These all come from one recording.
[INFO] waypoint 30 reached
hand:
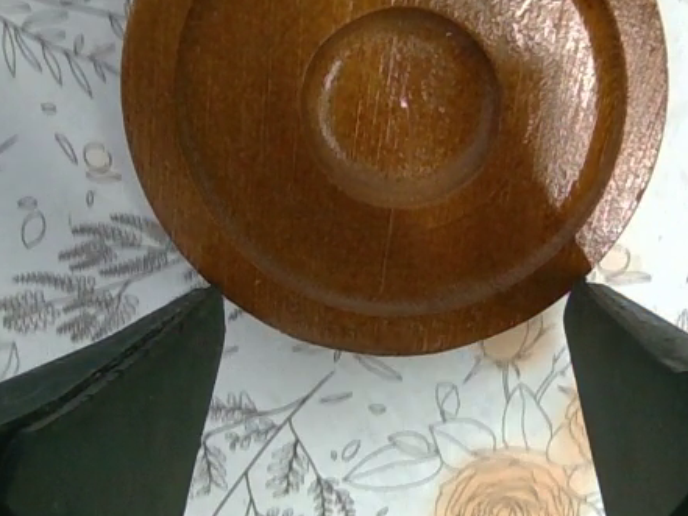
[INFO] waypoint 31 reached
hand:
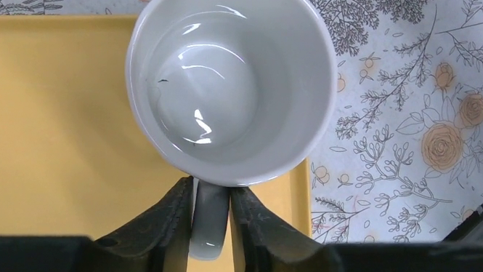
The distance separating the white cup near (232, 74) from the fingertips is 5.7 cm.
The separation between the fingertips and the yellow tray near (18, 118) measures 13.5 cm.
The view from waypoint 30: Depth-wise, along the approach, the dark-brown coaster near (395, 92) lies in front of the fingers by 2.3 cm.
